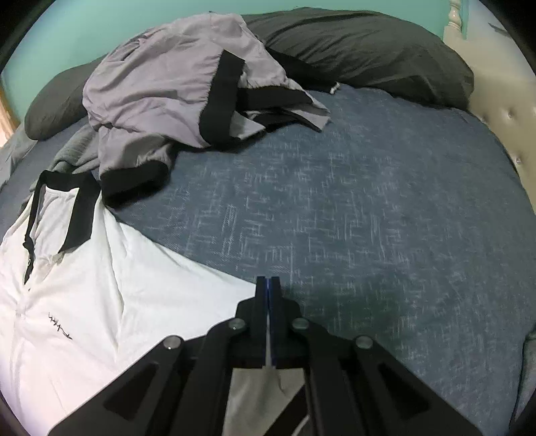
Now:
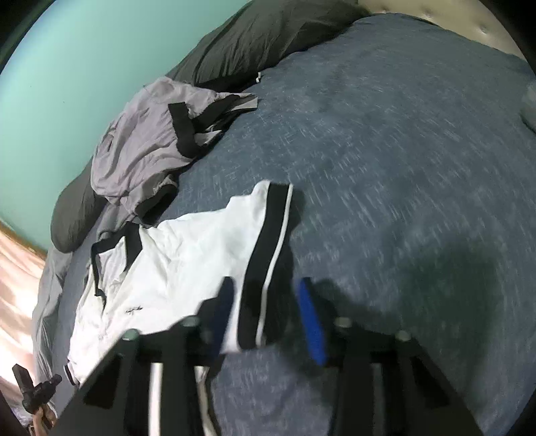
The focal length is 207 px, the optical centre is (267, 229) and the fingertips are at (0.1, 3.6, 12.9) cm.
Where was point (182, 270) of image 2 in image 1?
[136, 338]
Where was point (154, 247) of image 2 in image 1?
[106, 260]
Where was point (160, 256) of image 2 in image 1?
[111, 285]
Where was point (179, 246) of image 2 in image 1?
[143, 289]
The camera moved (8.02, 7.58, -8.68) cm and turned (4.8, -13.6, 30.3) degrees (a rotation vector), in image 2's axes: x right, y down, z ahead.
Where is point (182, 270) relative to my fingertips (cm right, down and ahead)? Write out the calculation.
Same point in image 1: (136, 338)
Lens distortion: too large to triangulate
Depth by eye ≈ 19.3 cm
Right of the camera ≈ -8.6 cm
Down from the camera ≈ 4.2 cm
Offset = (right, down, depth) - fingertips = (-8.6, 4.2, 19.3) - (0.1, 3.6, 12.9) = (-8.7, 0.6, 6.4) cm
Between the fingers? no
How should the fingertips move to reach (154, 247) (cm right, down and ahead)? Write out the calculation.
Same point in image 1: (106, 260)
Lens distortion: too large to triangulate
Depth by eye ≈ 24.4 cm
Right of the camera ≈ -14.9 cm
Down from the camera ≈ 2.4 cm
Offset = (right, down, depth) - fingertips = (-14.9, 2.4, 24.4) - (0.1, 3.6, 12.9) = (-15.0, -1.2, 11.5) cm
Between the fingers? no
